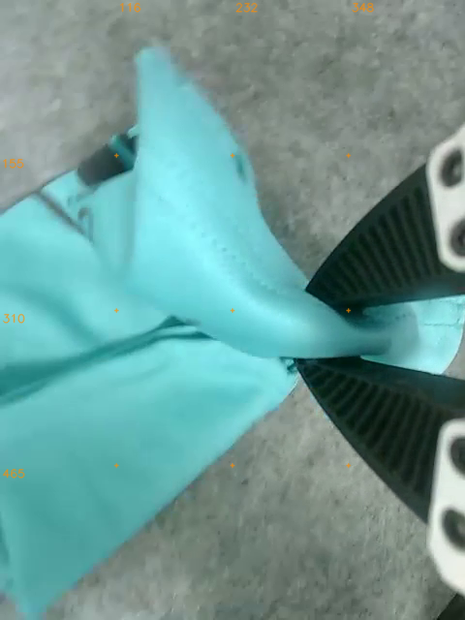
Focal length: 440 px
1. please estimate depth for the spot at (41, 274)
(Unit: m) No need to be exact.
0.19
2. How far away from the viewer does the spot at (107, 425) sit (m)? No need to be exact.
0.19
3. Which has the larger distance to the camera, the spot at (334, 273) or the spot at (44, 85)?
spot at (44, 85)
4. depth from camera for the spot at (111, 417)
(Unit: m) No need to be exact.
0.19
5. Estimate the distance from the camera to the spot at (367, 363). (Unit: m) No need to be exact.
0.11
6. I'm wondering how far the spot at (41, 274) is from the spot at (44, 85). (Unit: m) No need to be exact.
0.08
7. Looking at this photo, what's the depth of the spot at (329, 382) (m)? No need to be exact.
0.11
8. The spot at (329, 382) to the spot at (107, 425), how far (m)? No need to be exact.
0.12
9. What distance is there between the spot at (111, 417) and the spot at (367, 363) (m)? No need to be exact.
0.12
